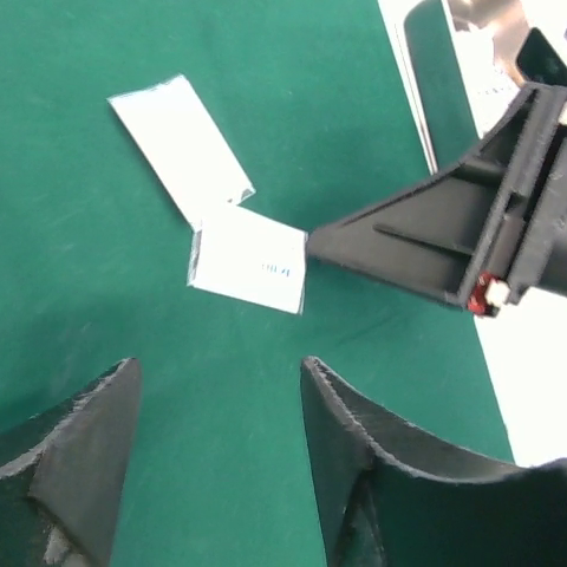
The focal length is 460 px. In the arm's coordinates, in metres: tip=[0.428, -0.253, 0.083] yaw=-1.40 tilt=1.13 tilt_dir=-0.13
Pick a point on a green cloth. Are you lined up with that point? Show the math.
Green cloth: at (24, 239)
Where the gripper would land if lowered vertically: (142, 368)
Offset right in the image ≈ -0.053 m
Offset up in the image ≈ 0.050 m
Image right, in the arm's axes = (cos(yaw), sin(yaw)) = (cos(-1.40), sin(-1.40)) = (0.170, -0.985)
Image up, in the arm's axes = (-sin(yaw), cos(yaw)) = (0.985, 0.170)
Move = offset right · image right + offset up · image up = -0.053 · (0.170, -0.985) + 0.050 · (0.985, 0.170) = (0.040, 0.061) m
Goal = tip + move = (0.428, -0.253) + (0.040, 0.061) = (0.468, -0.192) m
Length of the move = √(0.040² + 0.061²) = 0.073 m
Lined up (within 0.02 m)? 0.073 ≥ 0.02, so no
